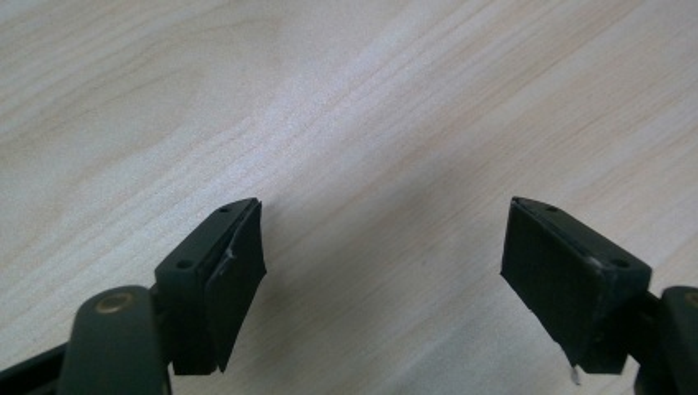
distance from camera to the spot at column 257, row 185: 11.3 cm
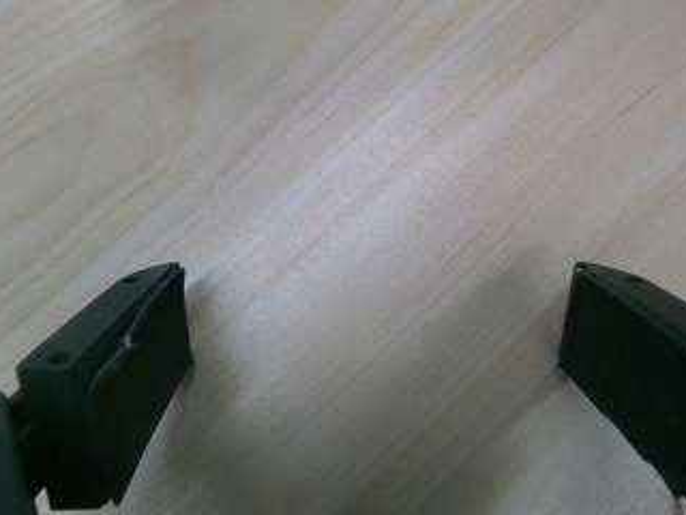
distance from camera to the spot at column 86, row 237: 10.5 cm
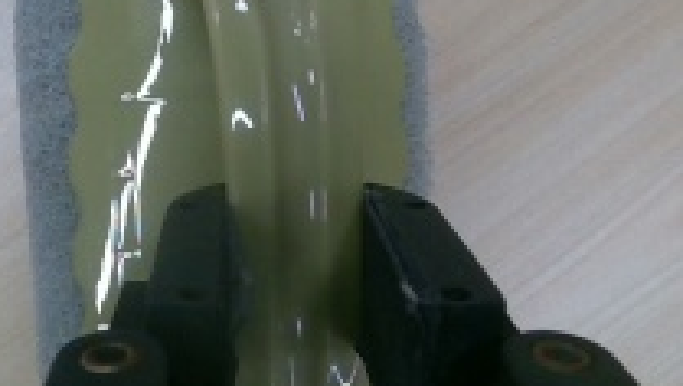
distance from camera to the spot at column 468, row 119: 22.5 cm
